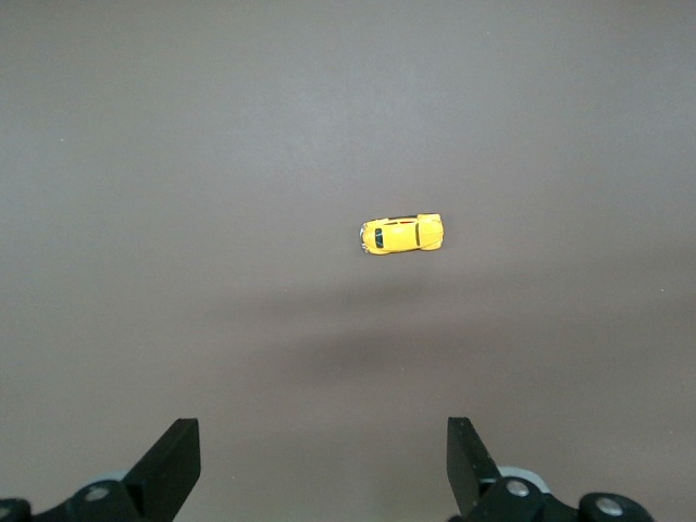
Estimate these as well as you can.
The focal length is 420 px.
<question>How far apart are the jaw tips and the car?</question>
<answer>Right now, the car is 40.2 cm from the gripper tips.</answer>
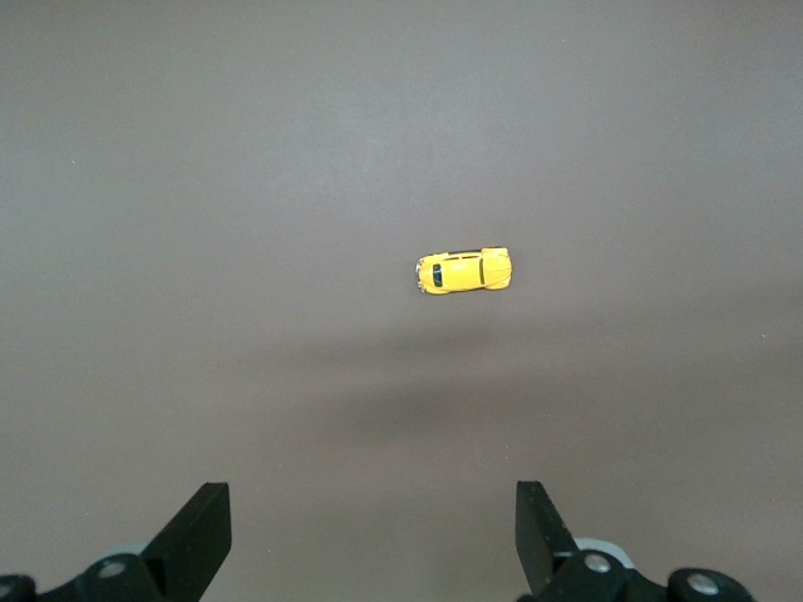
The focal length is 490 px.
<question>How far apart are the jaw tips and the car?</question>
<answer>Right now, the car is 40.4 cm from the gripper tips.</answer>
